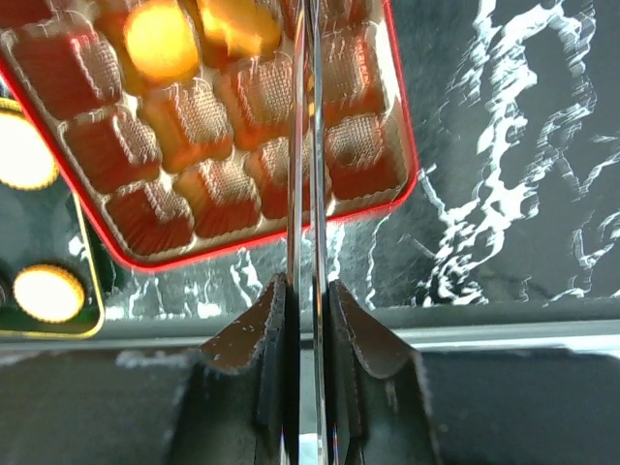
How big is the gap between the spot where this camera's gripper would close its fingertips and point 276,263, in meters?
0.150

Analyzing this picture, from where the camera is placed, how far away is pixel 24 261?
0.942 feet

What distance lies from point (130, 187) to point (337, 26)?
160 mm

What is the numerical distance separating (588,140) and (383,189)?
147 mm

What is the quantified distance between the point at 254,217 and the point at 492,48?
0.179 m

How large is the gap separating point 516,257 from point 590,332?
0.126 meters

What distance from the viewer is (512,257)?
0.976 ft

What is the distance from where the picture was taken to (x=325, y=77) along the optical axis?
225mm

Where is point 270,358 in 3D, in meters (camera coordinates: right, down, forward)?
(-0.008, 0.024, 0.074)

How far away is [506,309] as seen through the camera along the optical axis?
0.344 metres

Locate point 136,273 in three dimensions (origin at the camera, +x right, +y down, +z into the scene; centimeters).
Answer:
(-14.1, 2.9, 30.0)

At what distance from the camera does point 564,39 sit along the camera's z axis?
22.3 centimetres

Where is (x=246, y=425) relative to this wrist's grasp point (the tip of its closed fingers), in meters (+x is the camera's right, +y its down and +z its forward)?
(-0.008, 0.009, -0.093)

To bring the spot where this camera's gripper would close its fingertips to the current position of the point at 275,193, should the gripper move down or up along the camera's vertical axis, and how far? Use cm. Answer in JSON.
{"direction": "up", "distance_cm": 4.8}

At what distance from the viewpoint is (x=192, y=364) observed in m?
0.037

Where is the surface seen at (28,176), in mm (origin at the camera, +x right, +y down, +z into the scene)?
(-184, -39, 242)

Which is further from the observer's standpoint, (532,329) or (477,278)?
(532,329)

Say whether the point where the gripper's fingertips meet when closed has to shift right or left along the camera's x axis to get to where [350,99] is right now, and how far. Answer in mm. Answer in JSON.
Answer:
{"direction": "right", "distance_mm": 24}

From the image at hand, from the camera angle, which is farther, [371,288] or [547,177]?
[371,288]

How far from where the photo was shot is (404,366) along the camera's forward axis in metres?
0.040

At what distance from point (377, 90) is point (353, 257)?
124 mm

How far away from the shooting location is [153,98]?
0.226m

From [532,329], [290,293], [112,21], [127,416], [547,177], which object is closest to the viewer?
[127,416]

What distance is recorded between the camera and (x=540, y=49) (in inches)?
8.89

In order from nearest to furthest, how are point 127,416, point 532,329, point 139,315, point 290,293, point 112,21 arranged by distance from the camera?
1. point 127,416
2. point 290,293
3. point 112,21
4. point 139,315
5. point 532,329

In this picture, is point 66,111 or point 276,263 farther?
point 276,263

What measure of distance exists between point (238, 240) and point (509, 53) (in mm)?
202
